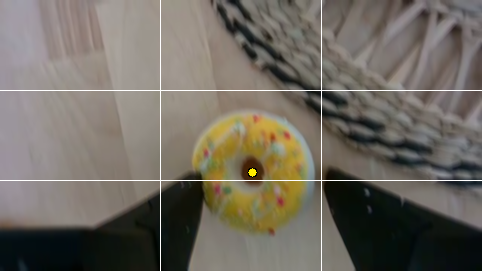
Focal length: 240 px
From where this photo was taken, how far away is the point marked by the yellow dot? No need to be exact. 10 cm
